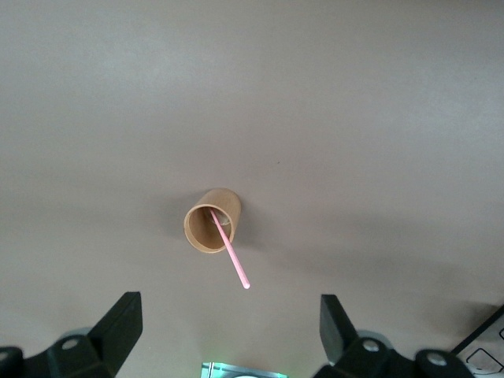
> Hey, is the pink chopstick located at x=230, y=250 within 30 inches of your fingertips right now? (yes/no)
Yes.
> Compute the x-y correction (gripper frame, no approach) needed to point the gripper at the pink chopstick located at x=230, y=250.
0.9 inches to the left, 2.6 inches down.
